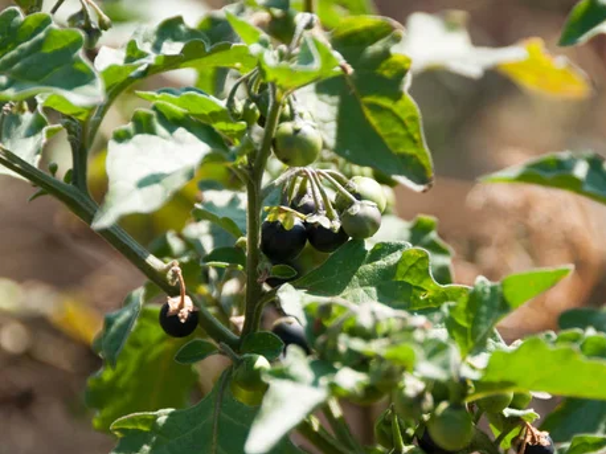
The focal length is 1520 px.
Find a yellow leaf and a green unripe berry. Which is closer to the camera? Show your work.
Yellow leaf: pixel (547, 73), depth: about 40.0 cm
Green unripe berry: pixel (363, 193), depth: about 27.5 cm
Compare the depths: 27.5 < 40.0
Answer: green unripe berry
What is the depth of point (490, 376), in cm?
23.9
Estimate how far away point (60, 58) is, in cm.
24.9
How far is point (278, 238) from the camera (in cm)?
26.7
